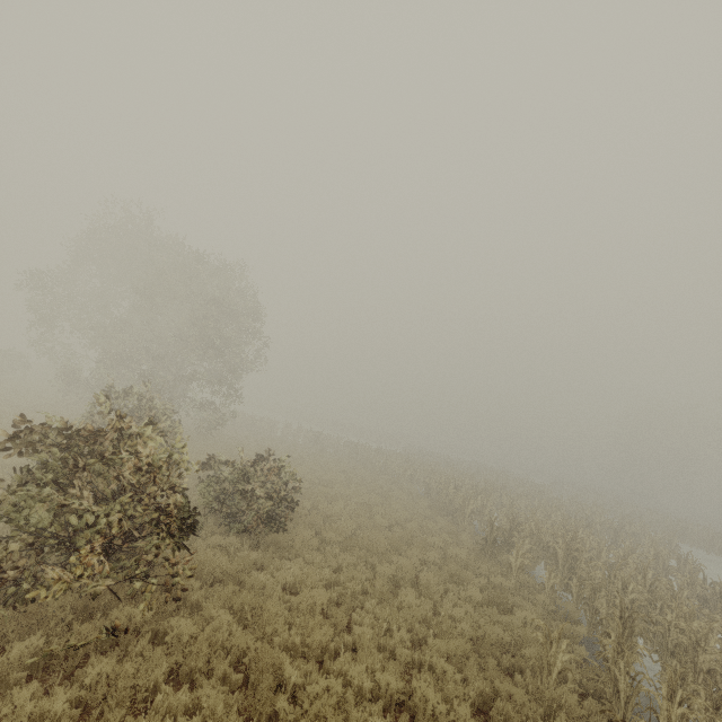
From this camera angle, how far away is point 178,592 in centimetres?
656

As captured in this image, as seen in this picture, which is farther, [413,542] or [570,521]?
[570,521]

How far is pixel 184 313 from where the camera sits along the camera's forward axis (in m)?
27.3

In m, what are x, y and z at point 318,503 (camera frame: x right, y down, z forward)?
(-1.72, 5.80, 14.68)

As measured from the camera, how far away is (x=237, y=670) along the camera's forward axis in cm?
597

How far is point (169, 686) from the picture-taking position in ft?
17.7

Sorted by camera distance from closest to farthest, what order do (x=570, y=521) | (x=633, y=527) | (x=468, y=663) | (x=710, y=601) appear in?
(x=468, y=663), (x=710, y=601), (x=570, y=521), (x=633, y=527)

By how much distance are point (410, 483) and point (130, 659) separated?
68.2 feet

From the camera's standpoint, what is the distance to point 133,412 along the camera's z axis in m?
12.5

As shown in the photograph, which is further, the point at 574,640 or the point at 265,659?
the point at 574,640

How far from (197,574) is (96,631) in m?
2.41

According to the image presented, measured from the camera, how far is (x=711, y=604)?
42.3ft

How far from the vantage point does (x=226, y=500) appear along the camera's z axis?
10.9 m

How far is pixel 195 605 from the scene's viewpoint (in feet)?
23.4

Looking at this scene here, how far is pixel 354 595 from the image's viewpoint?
29.3ft

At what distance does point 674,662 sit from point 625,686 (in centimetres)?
202

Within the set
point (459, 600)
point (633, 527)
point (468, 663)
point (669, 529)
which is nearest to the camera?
point (468, 663)

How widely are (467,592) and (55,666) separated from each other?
873cm

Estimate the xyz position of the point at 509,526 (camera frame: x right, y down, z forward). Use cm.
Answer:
(617, 687, 1502)
